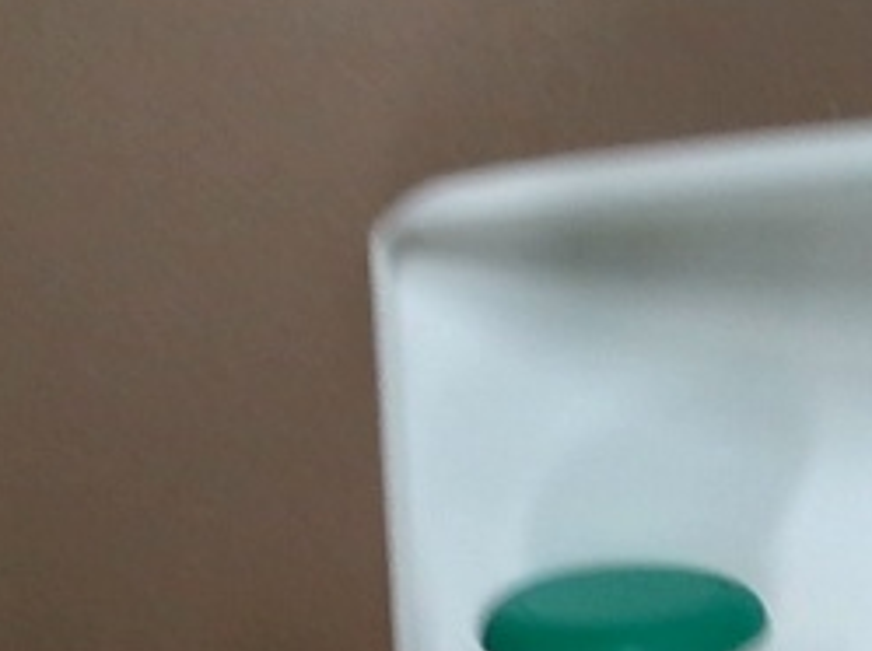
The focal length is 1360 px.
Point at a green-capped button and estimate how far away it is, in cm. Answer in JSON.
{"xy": [625, 638], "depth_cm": 22.3}
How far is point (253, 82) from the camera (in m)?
0.27
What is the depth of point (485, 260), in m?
0.27
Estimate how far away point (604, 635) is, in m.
0.22
